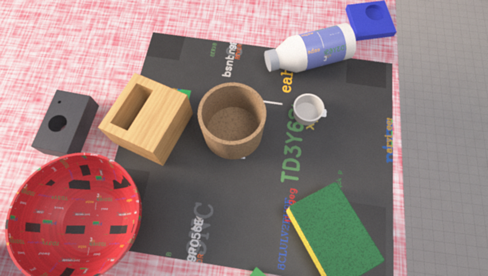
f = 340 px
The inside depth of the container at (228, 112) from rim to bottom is 5.9 centimeters.
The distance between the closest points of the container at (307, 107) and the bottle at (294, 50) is 3.8 centimeters.
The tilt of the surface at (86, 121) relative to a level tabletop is 90°.
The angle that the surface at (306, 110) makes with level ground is 0°.
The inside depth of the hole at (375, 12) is 0.8 centimeters.
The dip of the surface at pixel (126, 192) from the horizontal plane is 45°.
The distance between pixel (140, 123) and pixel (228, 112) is 12.5 centimeters.
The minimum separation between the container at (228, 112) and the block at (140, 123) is 2.3 centimeters.
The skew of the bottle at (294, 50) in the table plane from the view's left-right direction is 17°.
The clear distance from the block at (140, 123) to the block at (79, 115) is 4.0 centimeters.
